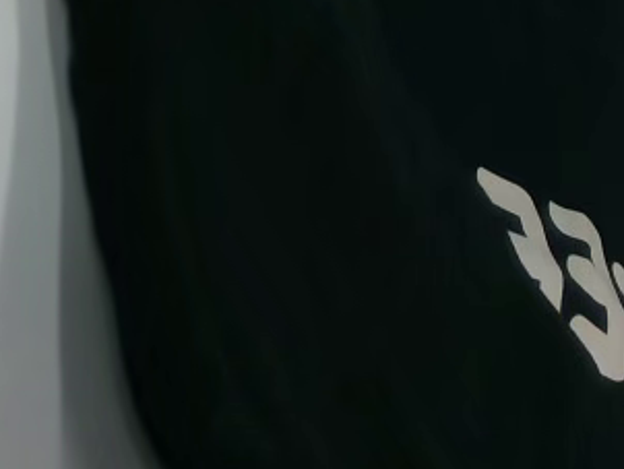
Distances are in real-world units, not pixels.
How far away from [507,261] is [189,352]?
0.447 feet

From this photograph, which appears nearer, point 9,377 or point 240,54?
point 9,377

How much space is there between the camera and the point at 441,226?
0.993ft

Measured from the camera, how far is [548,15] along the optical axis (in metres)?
0.43

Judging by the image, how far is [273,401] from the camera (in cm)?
22.3

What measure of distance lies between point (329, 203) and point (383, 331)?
1.18 inches

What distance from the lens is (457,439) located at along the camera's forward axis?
0.929 feet

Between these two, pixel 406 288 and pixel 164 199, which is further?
pixel 406 288

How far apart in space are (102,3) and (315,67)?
0.164 feet

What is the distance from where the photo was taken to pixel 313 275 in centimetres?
25.1

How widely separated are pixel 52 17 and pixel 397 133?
3.77 inches

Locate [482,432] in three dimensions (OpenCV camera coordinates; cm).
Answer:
(4.0, 4.6, 29.3)

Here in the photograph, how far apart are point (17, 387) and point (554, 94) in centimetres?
26.1

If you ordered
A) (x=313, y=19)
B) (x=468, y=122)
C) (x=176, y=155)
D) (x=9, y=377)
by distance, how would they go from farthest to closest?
1. (x=468, y=122)
2. (x=313, y=19)
3. (x=176, y=155)
4. (x=9, y=377)

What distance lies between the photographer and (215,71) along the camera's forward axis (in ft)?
0.80

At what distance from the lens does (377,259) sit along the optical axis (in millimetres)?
272

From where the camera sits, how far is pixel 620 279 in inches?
15.83

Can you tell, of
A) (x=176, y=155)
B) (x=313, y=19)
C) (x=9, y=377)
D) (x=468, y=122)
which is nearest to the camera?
(x=9, y=377)

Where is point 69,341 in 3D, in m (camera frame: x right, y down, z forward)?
(-0.040, 0.018, 0.209)

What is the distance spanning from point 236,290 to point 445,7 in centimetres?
16.8

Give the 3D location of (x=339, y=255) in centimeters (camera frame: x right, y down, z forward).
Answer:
(0.6, 0.4, 26.1)

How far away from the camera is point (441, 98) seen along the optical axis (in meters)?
0.35

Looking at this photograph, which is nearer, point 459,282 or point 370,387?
point 370,387
